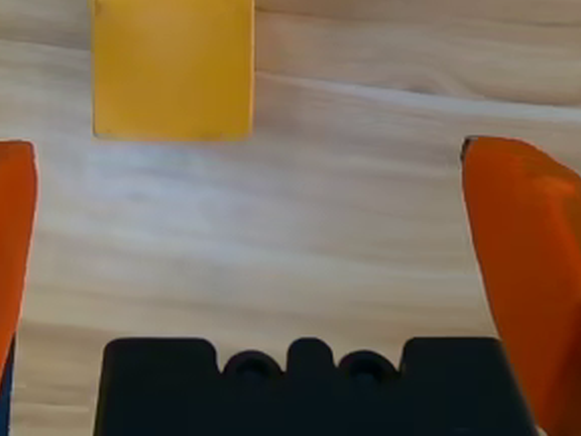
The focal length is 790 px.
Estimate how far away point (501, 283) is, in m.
0.133
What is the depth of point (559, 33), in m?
0.233
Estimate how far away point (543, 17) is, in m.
0.232
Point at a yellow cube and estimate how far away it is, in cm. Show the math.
Location: (172, 45)
Opposite edges: (93, 61), (253, 61)
Size in the image = 253 - 93 = 160 px
Actual size ≈ 4.0 cm
Distance = focal length * actual size / size in the image = 790 * 4.0 / 160 = 19.8 cm
